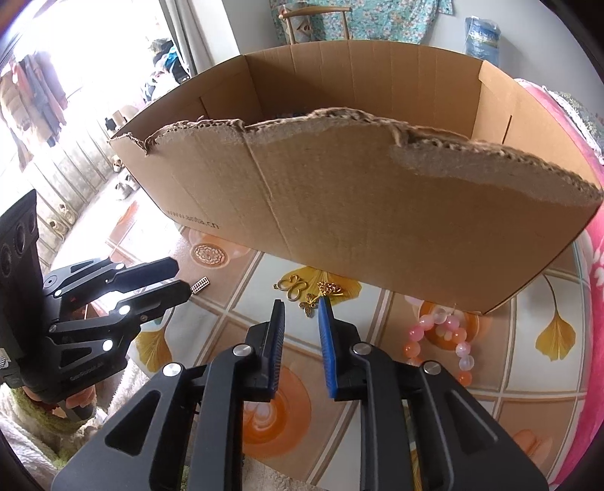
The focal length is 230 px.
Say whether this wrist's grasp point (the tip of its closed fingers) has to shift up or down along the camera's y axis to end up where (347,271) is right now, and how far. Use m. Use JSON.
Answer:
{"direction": "up", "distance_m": 0.023}

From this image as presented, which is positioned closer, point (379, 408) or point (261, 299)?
point (379, 408)

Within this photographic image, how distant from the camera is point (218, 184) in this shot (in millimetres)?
117

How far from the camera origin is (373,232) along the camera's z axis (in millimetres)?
98

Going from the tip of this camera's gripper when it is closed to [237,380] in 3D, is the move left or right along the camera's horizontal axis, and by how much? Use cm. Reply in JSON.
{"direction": "left", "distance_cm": 2.1}

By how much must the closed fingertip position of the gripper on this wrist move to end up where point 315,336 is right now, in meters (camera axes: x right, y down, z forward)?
(0.009, 0.016, 0.004)

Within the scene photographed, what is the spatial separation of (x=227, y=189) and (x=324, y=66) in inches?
8.59

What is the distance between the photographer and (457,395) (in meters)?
0.050

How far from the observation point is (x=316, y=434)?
9.9cm

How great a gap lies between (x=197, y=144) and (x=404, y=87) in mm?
233

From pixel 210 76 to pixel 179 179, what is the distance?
0.561ft

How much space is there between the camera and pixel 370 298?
0.139m

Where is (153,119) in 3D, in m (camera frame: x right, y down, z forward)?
(-0.139, -0.124, 0.163)

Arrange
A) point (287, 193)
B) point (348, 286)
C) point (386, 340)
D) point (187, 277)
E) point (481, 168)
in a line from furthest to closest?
point (187, 277) > point (348, 286) > point (386, 340) > point (287, 193) > point (481, 168)

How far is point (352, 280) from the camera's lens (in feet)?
0.487

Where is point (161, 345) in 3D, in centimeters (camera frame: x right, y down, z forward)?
(-10.8, 7.4, 14.6)

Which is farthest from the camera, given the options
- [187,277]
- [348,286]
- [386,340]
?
[187,277]

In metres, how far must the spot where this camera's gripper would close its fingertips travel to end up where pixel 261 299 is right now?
0.037

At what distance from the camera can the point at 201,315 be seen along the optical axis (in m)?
0.155

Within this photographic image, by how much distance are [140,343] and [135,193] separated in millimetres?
1527

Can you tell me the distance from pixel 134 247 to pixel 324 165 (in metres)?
0.241

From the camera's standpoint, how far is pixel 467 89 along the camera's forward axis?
0.500ft

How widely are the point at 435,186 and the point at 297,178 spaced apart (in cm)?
5.1

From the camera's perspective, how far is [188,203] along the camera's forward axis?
0.158 m

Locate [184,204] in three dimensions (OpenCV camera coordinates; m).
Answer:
(-0.090, -0.036, 0.163)

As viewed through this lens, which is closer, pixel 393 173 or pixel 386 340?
pixel 393 173

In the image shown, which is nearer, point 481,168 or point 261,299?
point 481,168
